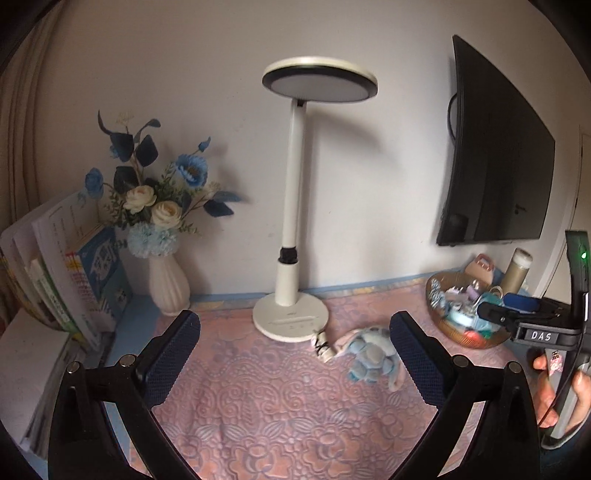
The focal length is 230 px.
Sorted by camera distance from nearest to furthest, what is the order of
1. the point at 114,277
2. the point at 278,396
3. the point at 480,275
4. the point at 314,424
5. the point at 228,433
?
the point at 228,433 → the point at 314,424 → the point at 278,396 → the point at 114,277 → the point at 480,275

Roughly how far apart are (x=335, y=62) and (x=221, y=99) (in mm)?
248

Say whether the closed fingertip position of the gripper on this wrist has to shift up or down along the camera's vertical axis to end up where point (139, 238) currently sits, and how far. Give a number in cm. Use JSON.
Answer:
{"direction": "up", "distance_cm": 5.0}

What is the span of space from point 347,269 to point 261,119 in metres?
0.407

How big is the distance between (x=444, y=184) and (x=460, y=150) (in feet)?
0.528

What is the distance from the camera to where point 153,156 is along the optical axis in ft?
1.056

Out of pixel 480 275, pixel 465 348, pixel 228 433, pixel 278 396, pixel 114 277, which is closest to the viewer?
pixel 228 433

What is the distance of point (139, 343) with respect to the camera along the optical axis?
0.357 metres

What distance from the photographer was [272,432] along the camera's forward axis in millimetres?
240

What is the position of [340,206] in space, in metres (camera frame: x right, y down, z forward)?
(0.106, -0.090, 0.490)

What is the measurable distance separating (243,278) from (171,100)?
0.424m

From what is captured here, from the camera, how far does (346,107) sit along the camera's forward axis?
0.391 meters

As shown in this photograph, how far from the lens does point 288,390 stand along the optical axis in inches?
12.11

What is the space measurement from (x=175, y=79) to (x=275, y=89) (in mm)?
225

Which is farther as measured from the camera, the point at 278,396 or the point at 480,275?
the point at 480,275

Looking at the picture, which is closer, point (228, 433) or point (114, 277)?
point (228, 433)

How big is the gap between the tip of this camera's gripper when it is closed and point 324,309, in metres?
0.363

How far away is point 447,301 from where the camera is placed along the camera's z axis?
407 mm

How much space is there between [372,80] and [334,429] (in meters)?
0.472

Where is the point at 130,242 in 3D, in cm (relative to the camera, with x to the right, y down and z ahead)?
(-28.8, -0.9, 33.1)

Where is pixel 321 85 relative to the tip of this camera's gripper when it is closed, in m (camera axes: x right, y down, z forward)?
(0.037, -0.240, 0.104)

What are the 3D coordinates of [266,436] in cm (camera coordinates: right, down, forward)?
(-3.6, 26.4, 23.4)

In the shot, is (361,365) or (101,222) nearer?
(361,365)

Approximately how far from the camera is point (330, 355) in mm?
351

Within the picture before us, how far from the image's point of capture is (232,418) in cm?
25.2

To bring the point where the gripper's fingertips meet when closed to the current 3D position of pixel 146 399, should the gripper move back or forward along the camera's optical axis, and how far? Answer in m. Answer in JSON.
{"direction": "back", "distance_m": 0.079}

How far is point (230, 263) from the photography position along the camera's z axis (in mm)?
499
